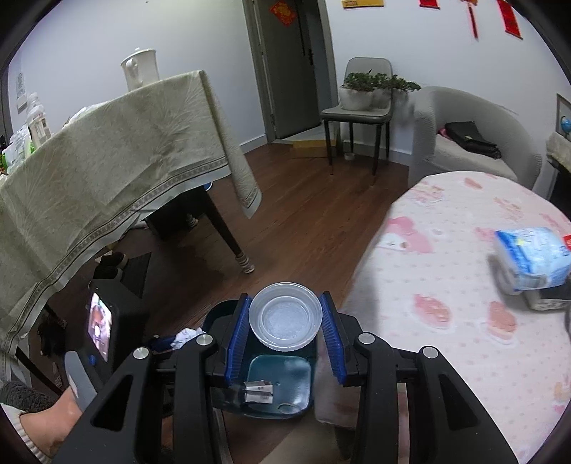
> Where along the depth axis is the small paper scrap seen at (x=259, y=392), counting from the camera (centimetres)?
49.5 centimetres
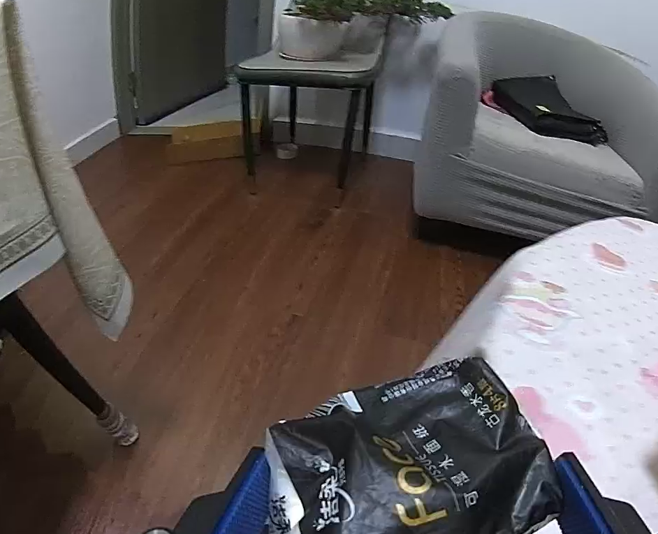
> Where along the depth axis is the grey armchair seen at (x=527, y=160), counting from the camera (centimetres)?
92.7 centimetres
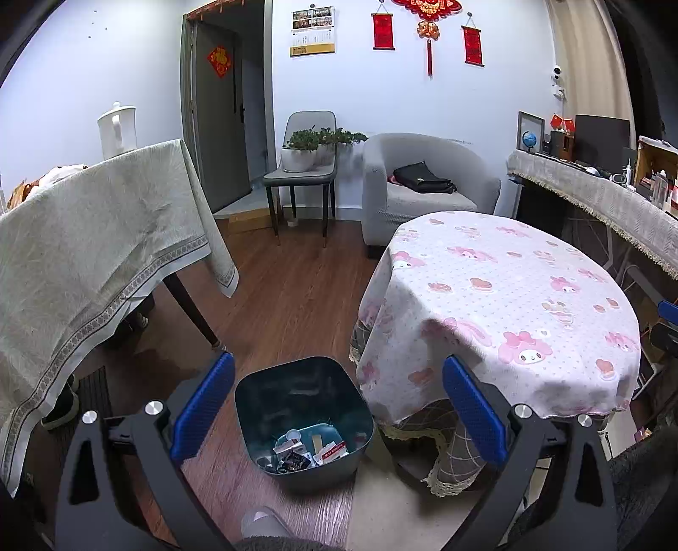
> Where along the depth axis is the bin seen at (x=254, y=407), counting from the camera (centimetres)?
49.7 centimetres
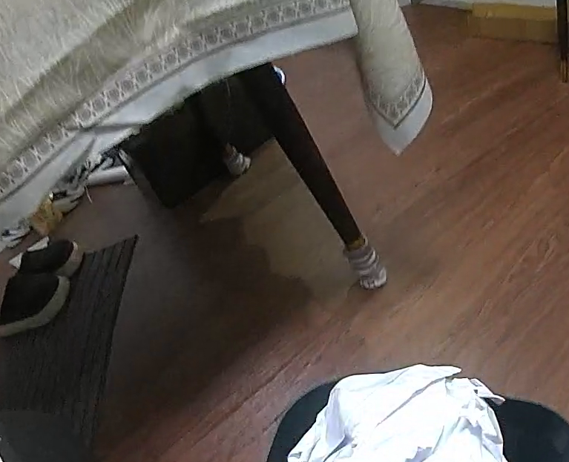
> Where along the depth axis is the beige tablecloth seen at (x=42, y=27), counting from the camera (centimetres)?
28.6 centimetres
